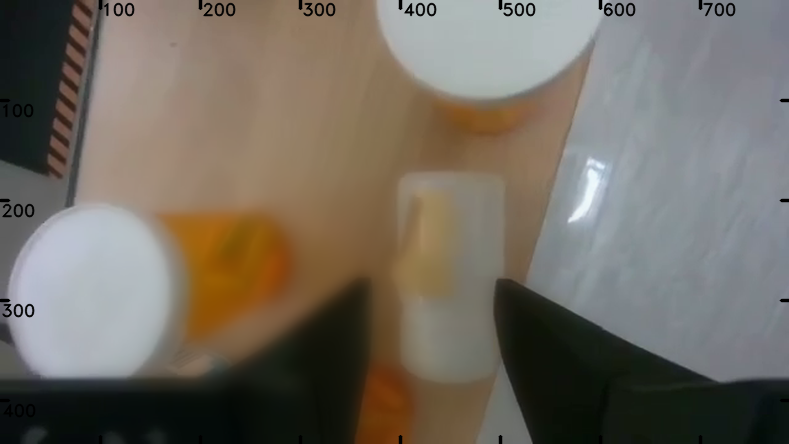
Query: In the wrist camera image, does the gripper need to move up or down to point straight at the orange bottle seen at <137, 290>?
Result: Go up.
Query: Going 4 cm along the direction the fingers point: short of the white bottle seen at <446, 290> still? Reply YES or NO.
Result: NO
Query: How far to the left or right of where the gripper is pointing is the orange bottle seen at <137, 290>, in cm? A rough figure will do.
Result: 7 cm to the left, roughly.
